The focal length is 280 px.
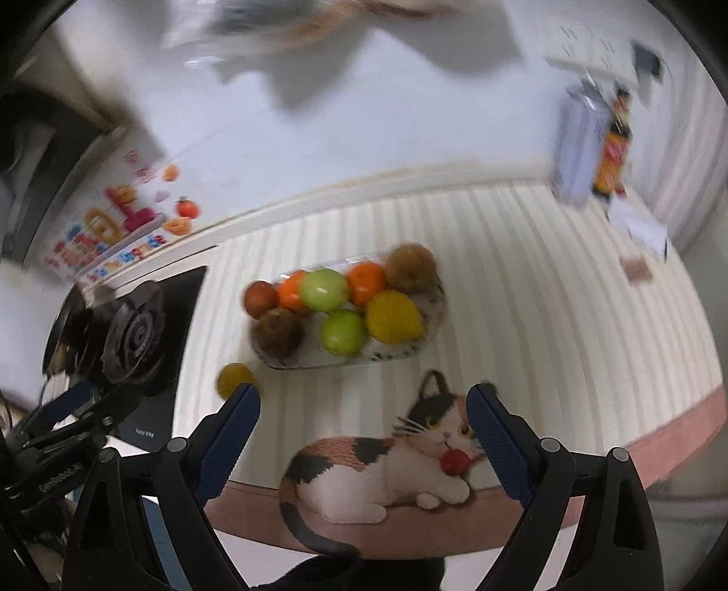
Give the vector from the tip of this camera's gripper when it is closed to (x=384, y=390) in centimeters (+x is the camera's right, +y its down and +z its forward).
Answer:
(2.7, 6.3, 20.5)

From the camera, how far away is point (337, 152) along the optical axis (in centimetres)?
42.4

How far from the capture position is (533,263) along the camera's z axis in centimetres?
36.2

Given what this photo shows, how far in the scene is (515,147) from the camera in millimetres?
391

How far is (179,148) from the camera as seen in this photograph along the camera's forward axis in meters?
0.363

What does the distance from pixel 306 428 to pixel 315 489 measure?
8.2 cm

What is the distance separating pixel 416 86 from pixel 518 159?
242 mm

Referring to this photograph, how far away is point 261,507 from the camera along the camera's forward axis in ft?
0.948

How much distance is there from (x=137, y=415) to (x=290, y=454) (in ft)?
1.227

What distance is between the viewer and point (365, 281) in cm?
35.3

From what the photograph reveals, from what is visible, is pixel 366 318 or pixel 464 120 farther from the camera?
pixel 464 120

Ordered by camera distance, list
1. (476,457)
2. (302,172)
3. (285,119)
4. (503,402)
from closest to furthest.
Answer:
(476,457), (503,402), (285,119), (302,172)

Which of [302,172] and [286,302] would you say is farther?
[302,172]

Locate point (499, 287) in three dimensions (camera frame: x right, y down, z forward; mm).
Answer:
(193, -30, 360)

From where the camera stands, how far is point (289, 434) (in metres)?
0.334

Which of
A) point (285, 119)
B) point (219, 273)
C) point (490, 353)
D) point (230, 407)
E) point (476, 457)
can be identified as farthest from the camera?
point (219, 273)

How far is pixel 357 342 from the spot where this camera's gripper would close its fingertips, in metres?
0.202

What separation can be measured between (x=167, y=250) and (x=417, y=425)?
0.681m

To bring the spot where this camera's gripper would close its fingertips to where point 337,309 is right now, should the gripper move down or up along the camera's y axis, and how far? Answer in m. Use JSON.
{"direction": "up", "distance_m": 0.036}

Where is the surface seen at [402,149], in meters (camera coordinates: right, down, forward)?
(0.069, -0.272, 0.421)

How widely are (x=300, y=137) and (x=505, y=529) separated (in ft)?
2.030

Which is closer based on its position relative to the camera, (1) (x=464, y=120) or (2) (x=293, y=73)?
(2) (x=293, y=73)

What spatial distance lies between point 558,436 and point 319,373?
1.049ft

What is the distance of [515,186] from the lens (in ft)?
1.456

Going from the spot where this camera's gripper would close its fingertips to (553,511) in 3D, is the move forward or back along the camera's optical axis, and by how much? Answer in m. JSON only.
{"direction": "back", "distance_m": 0.087}

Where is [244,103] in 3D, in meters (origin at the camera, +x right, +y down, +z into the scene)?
(-0.181, -0.317, 0.320)

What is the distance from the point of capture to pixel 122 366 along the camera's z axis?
0.450 meters
